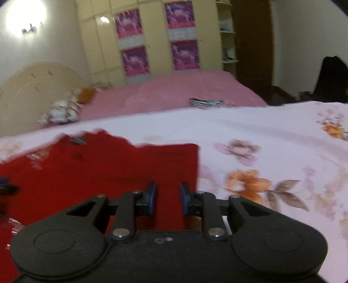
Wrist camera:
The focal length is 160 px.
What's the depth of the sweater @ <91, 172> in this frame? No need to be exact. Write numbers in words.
Seventeen centimetres
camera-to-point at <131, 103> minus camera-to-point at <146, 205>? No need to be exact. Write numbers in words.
One hundred two centimetres
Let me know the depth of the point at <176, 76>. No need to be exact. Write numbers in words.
One hundred sixty-one centimetres
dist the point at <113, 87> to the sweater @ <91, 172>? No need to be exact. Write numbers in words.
Two hundred sixty-two centimetres
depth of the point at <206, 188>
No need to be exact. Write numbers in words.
Sixteen centimetres
